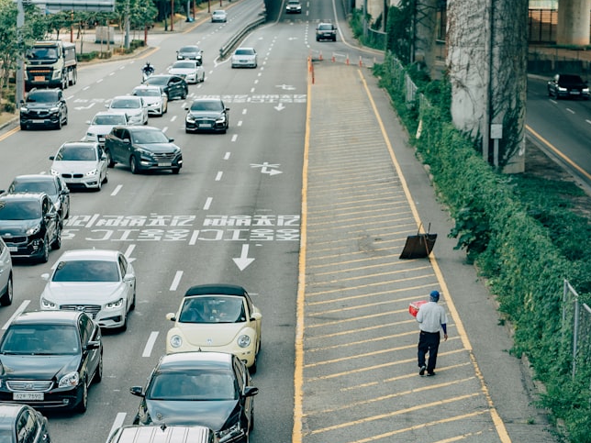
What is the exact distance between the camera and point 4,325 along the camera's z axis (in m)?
28.8

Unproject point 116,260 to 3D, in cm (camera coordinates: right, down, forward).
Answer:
(-418, 90, 2970)

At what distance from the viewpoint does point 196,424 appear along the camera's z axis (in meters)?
19.5

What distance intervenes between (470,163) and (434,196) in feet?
20.3

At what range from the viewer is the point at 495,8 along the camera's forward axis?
48.1 metres

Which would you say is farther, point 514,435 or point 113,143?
point 113,143

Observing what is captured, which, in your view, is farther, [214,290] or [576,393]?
[214,290]

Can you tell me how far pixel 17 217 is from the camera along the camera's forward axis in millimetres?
35158

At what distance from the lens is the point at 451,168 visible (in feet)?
137

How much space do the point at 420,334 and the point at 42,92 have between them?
41.1 meters

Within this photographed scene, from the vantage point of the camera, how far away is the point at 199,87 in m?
79.2

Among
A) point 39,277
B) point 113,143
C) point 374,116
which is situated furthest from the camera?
point 374,116

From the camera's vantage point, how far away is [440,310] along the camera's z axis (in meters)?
24.5

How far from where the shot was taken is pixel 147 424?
64.8ft

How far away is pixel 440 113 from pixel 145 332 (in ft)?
75.4

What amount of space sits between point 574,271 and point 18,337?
34.1 ft

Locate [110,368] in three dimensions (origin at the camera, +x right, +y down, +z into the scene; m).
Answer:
(-3.74, 2.97, 25.82)

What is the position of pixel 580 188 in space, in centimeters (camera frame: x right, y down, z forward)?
(1074, -125, 4842)

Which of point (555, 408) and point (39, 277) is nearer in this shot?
point (555, 408)

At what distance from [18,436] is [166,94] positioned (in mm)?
53913

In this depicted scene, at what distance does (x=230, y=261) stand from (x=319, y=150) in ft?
64.0

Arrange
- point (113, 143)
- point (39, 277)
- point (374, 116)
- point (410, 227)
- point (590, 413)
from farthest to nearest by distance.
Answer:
1. point (374, 116)
2. point (113, 143)
3. point (410, 227)
4. point (39, 277)
5. point (590, 413)

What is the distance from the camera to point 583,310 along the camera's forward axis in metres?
21.7
